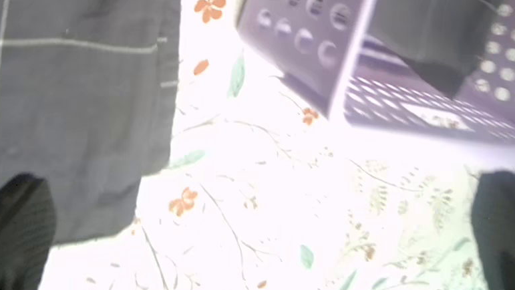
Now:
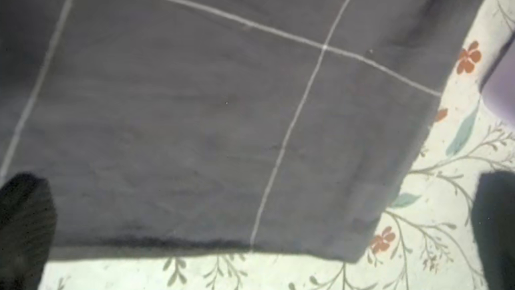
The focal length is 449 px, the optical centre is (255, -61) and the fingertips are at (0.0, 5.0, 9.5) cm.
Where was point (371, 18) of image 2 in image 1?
out of view
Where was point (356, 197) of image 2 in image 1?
[95, 174]
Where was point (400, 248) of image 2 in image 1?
[208, 201]
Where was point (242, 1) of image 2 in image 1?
out of view
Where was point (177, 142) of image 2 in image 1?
out of view
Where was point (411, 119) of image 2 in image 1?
[128, 82]
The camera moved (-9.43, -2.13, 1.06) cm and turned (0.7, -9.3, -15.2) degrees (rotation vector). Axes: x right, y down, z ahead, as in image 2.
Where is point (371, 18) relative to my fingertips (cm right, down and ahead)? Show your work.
Same point in image 1: out of view, so can't triangulate
Estimated depth ~ 16.4 cm
Right of the camera ~ 4.2 cm
Down from the camera ~ 2.7 cm
Offset = (right, down, depth) - fingertips = (4.2, 2.7, 16.4) - (0.0, 5.0, 9.5) = (4.2, -2.3, 6.9) cm
Would the fingertips close on that exact spot? no
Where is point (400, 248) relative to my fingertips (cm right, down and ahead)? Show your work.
Same point in image 1: (208, 201)
Lens distortion: small
Corrected for the turn = (208, 201) rotated by (-0.7, 9.3, 15.2) degrees = (213, 192)
Shift in x = 213 - 400 = -187 px
Pixels from centre = 213 - 255 = -42 px
Depth = (focal length * move right - pixels from centre * move ahead) / shift = (449 * (-9.43) - (-42) * 1.06) / (-187) = (-4234.07 - (-44.52)) / (-187) = -4189.55 / (-187) = 22.4 cm
Right of the camera ~ 7.2 cm
Down from the camera ~ 14.4 cm
Offset = (right, down, depth) - fingertips = (7.2, 14.4, 22.4) - (0.0, 5.0, 9.5) = (7.2, 9.4, 12.9) cm
Would the fingertips close on that exact spot? no
